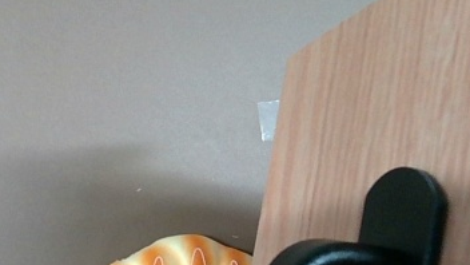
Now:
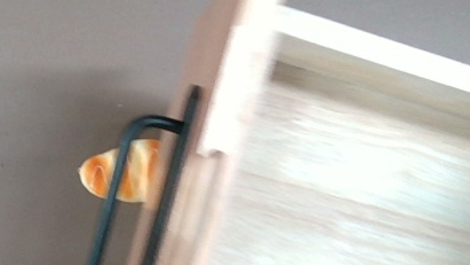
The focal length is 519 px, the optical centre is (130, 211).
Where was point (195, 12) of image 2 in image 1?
[229, 60]
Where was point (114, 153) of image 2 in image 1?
[139, 258]
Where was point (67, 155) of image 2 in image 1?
[72, 264]
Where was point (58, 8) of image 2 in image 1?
[46, 66]
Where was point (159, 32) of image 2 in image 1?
[184, 89]
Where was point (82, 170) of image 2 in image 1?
out of view
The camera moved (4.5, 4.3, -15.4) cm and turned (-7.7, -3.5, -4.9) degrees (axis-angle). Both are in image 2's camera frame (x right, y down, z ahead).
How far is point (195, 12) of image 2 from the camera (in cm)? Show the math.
Match in image 1: (229, 60)
Lens distortion: small
Without the rotation = (229, 60) rotated by (7.7, 3.5, 4.9) degrees = (285, -11)
Shift in x = 285 - 195 = 90 px
Pixels from centre = 285 - 130 = 155 px
Depth = (focal length * move right - pixels from centre * move ahead) / shift = (519 * 4.5 - 155 * (-15.4)) / 90 = (2335.5 - (-2387)) / 90 = 4722.5 / 90 = 52.5 cm
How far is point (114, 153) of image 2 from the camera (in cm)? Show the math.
Match in image 1: (139, 258)
Lens distortion: small
Without the rotation = (139, 258) rotated by (7.7, 3.5, 4.9) degrees = (170, 190)
Shift in x = 170 - 114 = 56 px
Pixels from centre = 170 - 130 = 40 px
Depth = (focal length * move right - pixels from centre * move ahead) / shift = (519 * 4.5 - 40 * (-15.4)) / 56 = (2335.5 - (-616)) / 56 = 2951.5 / 56 = 52.7 cm
